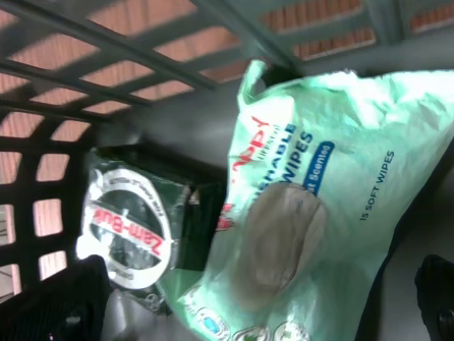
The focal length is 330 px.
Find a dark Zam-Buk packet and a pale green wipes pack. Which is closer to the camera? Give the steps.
Dark Zam-Buk packet: pixel (153, 202), depth ≈ 14.4 cm
Pale green wipes pack: pixel (343, 136), depth ≈ 10.4 cm
Comparison: 10.4 < 14.4
Closer to the camera: pale green wipes pack
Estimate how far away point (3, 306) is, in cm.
6.7
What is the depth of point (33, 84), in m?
0.119
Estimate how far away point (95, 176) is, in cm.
15.9
